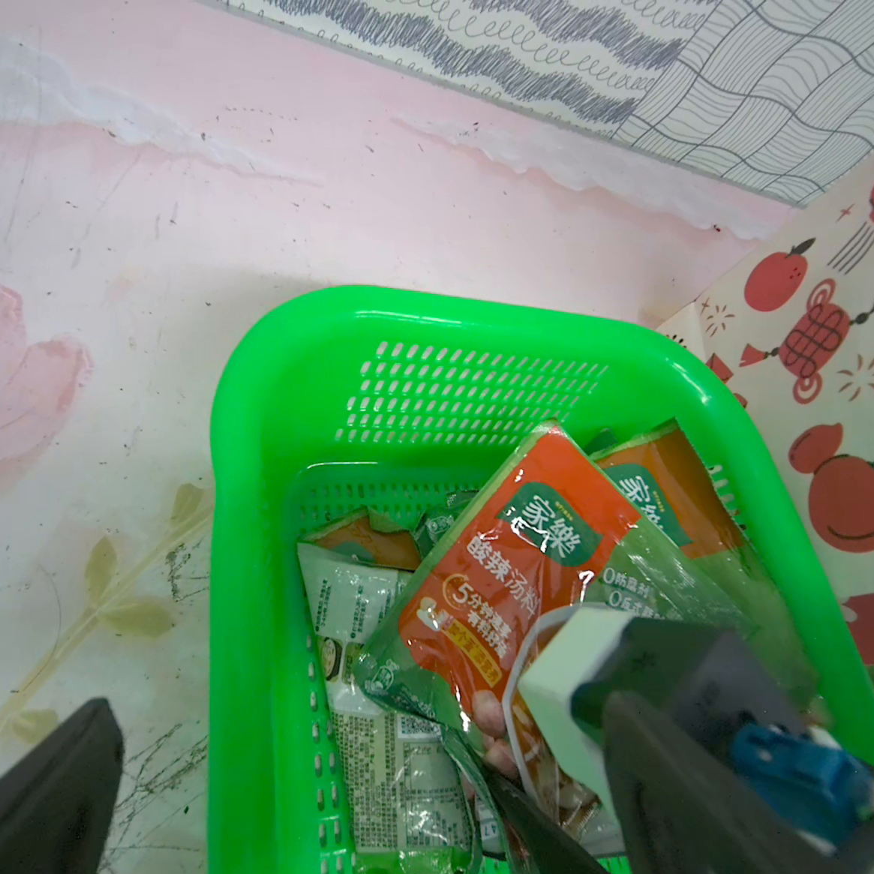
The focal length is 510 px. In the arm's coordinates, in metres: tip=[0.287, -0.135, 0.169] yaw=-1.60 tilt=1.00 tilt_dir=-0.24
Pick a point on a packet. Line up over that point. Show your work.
Packet: pixel (404, 785)
Going straight down, the gripper lands at: (256, 727)
Offset right in the image ≈ 0.060 m
Offset up in the image ≈ -0.020 m
Image right, in the arm's axes = (cos(yaw), sin(yaw)) = (cos(-1.60), sin(-1.60)) = (-0.029, -1.000)
Image up, in the arm's axes = (-sin(yaw), cos(yaw)) = (1.000, -0.029)
Move = offset right × image right + offset up × image up = 0.060 × (-0.029, -1.000) + (-0.020) × (1.000, -0.029) = (-0.022, -0.059) m
Target = tip + move = (0.287, -0.135) + (-0.022, -0.059) = (0.265, -0.194) m
Distance to move = √((-0.022)² + (-0.059)²) = 0.063 m
Lined up before the move (within 0.02 m)? 0.063 ≥ 0.02, so no
